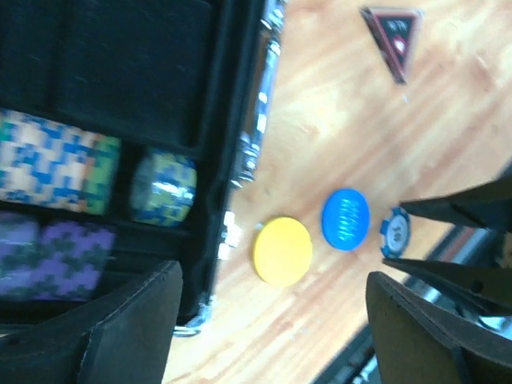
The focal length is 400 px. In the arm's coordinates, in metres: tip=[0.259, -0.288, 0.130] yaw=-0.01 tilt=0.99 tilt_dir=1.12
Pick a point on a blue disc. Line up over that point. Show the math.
Blue disc: at (346, 211)
Spot straight below the gripper: (190, 254)
Error right in the picture ≈ 0.143 m
Error up in the picture ≈ 0.027 m
Picture right, in the arm's axes = (cos(yaw), sin(yaw)) = (cos(-0.01), sin(-0.01)) = (1.000, -0.010)
Picture up, in the arm's axes = (-sin(yaw), cos(yaw)) = (0.010, 1.000)
Move = error right × picture right + error up × picture up = 0.143 × (1.000, -0.010) + 0.027 × (0.010, 1.000) = (0.143, 0.026) m
New position = tip + move = (0.259, -0.288) + (0.143, 0.026) = (0.402, -0.262) m
Length of the move = √(0.143² + 0.026²) = 0.145 m
Lined up to begin with (within 0.02 m)? 0.145 ≥ 0.02, so no
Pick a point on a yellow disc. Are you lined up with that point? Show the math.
Yellow disc: at (282, 247)
Spot straight below the gripper: (190, 254)
Error right in the picture ≈ 0.081 m
Error up in the picture ≈ 0.000 m
Picture right, in the arm's axes = (cos(yaw), sin(yaw)) = (cos(-0.01), sin(-0.01)) = (1.000, -0.010)
Picture up, in the arm's axes = (-sin(yaw), cos(yaw)) = (0.010, 1.000)
Move = error right × picture right + error up × picture up = 0.081 × (1.000, -0.010) + 0.000 × (0.010, 1.000) = (0.081, -0.001) m
New position = tip + move = (0.259, -0.288) + (0.081, -0.001) = (0.340, -0.289) m
Length of the move = √(0.081² + (-0.001)²) = 0.081 m
Lined up (within 0.02 m)? 0.081 ≥ 0.02, so no
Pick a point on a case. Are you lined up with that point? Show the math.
Case: at (133, 68)
Spot straight below the gripper: (190, 254)
Error right in the picture ≈ -0.029 m
Error up in the picture ≈ 0.103 m
Picture right, in the arm's axes = (cos(yaw), sin(yaw)) = (cos(-0.01), sin(-0.01)) = (1.000, -0.010)
Picture up, in the arm's axes = (-sin(yaw), cos(yaw)) = (0.010, 1.000)
Move = error right × picture right + error up × picture up = -0.029 × (1.000, -0.010) + 0.103 × (0.010, 1.000) = (-0.028, 0.103) m
New position = tip + move = (0.259, -0.288) + (-0.028, 0.103) = (0.231, -0.185) m
Length of the move = √((-0.028)² + 0.103²) = 0.107 m
Lined up (within 0.02 m)? 0.107 ≥ 0.02, so no
